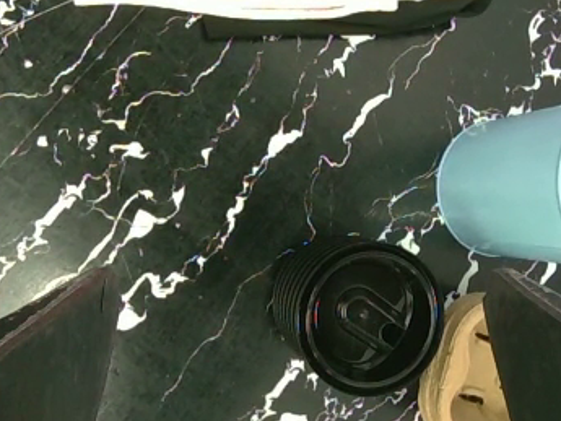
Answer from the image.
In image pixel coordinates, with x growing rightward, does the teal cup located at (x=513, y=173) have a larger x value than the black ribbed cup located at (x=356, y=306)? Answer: Yes
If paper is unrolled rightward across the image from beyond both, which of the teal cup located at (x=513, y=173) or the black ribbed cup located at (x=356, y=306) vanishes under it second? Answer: The teal cup
